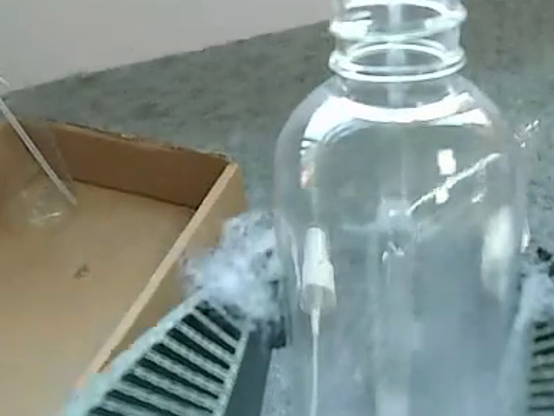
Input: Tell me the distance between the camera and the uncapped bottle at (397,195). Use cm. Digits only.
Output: 10.4
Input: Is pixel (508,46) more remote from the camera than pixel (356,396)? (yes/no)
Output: yes
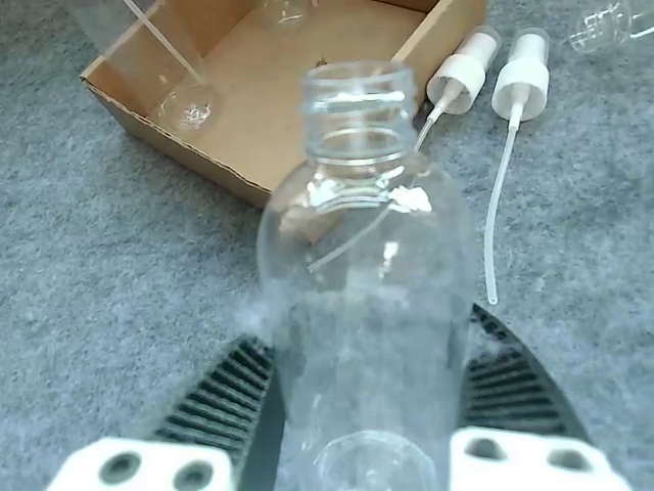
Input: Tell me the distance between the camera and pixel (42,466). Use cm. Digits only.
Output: 19.1
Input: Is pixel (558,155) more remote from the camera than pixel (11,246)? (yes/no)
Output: no
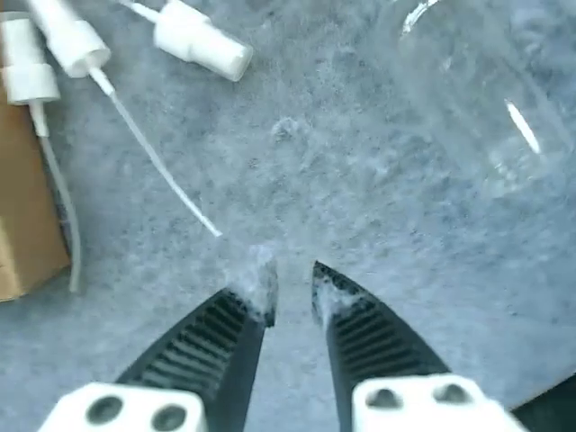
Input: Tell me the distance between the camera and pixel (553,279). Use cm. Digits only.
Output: 21.5
